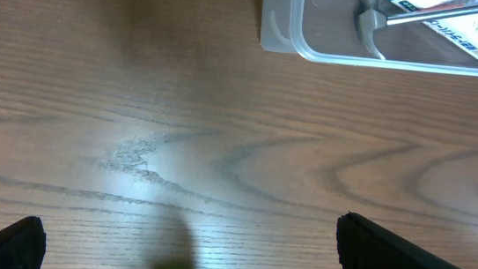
Measure the gap from the fingertips to the container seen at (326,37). Roughly is fine.
=> Around 24cm to the container.
How much left-right adjustment before the fingers are lined up with the hammer? Roughly is fine.
=> I'd say 16cm to the right.
tcp to the hammer along the approach axis, how far
Roughly is fine.
=> 21cm from the fingertips.
In the gripper frame, how far must I translate up or down so I'm aligned with the hammer? Roughly is fine.
=> Target offset 4cm up.
